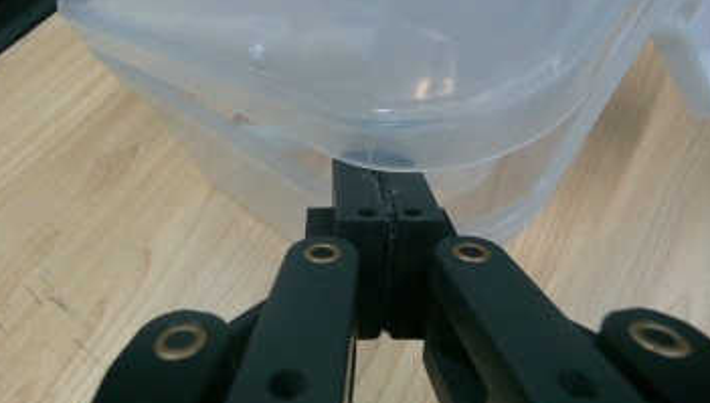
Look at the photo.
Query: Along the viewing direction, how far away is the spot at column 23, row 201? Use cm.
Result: 25.9 centimetres
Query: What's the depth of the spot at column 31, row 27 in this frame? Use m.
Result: 1.478 metres
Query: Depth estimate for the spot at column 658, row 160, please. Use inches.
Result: 8.9 inches
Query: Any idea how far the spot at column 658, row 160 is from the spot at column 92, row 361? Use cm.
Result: 29.6 centimetres
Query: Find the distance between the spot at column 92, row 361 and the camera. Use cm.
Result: 20.6 centimetres
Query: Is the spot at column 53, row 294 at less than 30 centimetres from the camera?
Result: yes
